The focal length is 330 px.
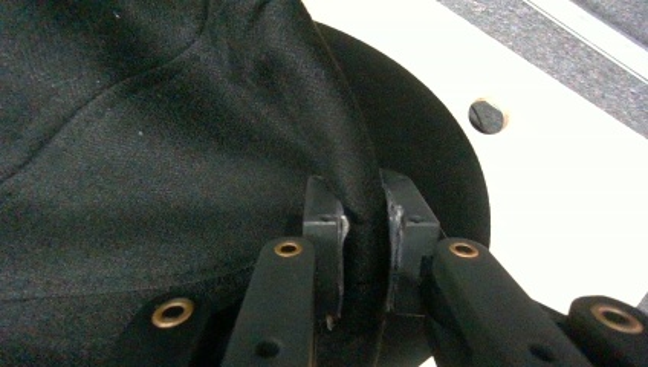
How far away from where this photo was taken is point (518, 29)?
92.7 cm

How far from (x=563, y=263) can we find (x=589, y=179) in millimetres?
104

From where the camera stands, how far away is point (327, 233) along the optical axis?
0.082m

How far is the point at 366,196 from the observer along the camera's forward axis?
0.296 feet

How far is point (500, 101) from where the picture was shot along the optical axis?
16.10 inches

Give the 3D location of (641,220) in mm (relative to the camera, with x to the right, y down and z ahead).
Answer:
(362, 43, 376)

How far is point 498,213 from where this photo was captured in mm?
391

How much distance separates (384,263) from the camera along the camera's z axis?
89 mm

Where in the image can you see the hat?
(153, 138)

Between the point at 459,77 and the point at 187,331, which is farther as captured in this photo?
the point at 459,77

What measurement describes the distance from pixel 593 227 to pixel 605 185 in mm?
51

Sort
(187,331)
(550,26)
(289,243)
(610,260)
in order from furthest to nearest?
(550,26), (610,260), (289,243), (187,331)

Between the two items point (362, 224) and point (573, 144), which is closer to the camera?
point (362, 224)

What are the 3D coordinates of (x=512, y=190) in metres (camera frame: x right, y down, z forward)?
(0.225, 0.009, 0.393)

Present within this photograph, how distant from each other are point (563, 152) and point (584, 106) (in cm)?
6.4

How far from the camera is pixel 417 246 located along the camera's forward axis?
0.266 ft

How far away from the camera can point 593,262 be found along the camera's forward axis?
0.375 meters

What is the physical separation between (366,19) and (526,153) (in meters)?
0.264
